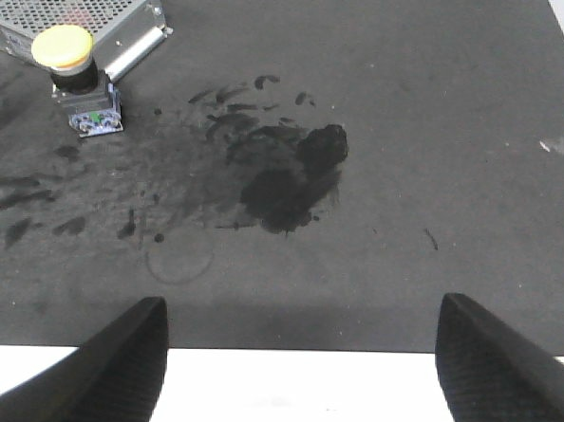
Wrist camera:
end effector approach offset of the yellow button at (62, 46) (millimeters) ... 231
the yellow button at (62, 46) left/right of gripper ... left
